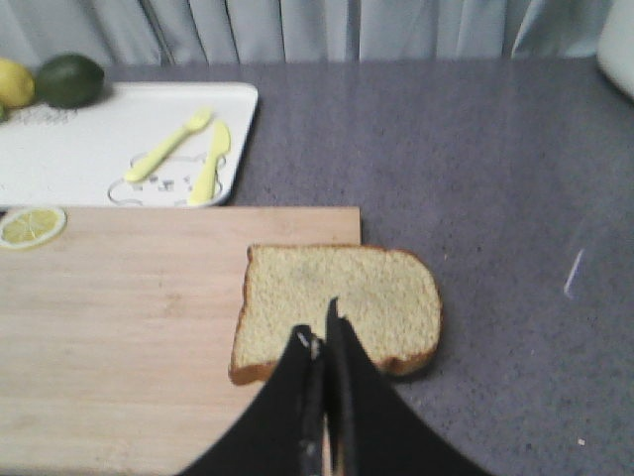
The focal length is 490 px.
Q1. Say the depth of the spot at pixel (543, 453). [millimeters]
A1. Approximately 294 millimeters

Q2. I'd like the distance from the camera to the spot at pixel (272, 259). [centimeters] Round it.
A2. Approximately 37 centimeters

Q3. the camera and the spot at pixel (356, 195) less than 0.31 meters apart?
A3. No

